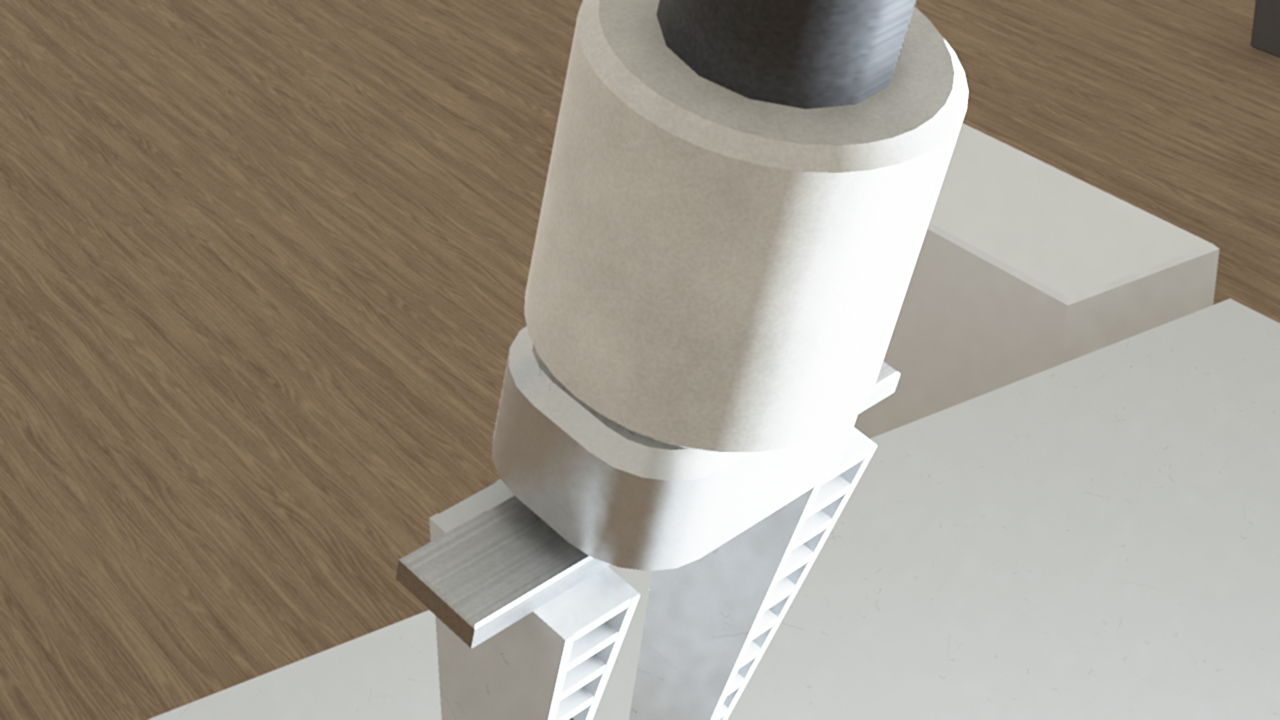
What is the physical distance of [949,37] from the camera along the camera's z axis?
3719mm

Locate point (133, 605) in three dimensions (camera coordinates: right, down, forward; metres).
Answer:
(-0.538, 0.261, 2.345)

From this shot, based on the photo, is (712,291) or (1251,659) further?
(1251,659)

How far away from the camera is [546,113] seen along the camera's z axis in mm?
3479

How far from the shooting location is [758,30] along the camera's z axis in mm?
337

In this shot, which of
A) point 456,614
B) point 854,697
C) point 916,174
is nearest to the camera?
point 916,174

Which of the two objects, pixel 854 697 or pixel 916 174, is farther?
pixel 854 697

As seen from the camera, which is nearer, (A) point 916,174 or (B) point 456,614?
(A) point 916,174

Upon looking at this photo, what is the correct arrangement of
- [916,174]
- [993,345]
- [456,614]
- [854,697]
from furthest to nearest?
[993,345] > [854,697] > [456,614] > [916,174]

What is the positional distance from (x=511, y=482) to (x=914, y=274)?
1477mm

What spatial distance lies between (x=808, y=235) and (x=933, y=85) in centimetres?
3.4

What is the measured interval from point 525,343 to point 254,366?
244.1cm

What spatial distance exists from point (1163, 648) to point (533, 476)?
78.5cm

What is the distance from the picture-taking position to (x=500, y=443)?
0.401 m

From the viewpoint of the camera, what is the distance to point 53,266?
3053 millimetres

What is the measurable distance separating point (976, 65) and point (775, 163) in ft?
10.967

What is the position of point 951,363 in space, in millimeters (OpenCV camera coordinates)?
(260, 3, 1846)

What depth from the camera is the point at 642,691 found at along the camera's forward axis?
0.501 meters

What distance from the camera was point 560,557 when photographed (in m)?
0.397

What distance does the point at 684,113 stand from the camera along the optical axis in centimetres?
33.9

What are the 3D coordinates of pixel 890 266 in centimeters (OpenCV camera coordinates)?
(4.1, -1.5, 36.3)

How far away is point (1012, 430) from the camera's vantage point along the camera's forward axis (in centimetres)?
130.3

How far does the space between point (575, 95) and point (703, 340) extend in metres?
0.045
